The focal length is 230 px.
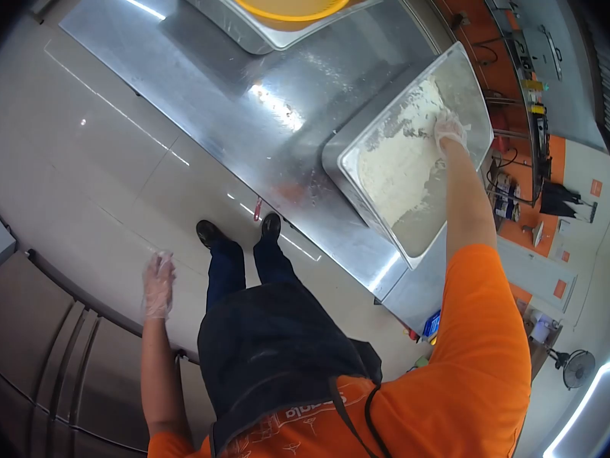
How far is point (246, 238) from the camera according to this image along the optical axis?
1.274 m

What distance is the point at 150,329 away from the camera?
0.372 meters

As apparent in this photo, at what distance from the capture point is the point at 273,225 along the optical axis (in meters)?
1.309

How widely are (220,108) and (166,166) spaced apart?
85.7 centimetres

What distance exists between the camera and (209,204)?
48.69 inches

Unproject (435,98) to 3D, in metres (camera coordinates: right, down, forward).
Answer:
(0.393, -0.401, 0.548)

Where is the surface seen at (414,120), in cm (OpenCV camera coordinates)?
(29.8, -30.0, 53.9)

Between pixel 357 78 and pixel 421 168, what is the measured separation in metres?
0.304

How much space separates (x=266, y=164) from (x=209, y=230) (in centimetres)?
88.3

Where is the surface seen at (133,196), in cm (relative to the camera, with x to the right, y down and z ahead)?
(-85.7, -17.6, 93.7)

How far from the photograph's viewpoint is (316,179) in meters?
0.479

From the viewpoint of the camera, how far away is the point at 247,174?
0.417 metres

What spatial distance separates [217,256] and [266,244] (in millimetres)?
294

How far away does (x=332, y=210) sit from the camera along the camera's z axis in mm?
519

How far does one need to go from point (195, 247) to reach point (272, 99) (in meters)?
1.072

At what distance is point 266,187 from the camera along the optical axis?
1.441 ft

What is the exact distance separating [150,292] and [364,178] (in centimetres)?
51.1

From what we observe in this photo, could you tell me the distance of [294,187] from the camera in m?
0.463
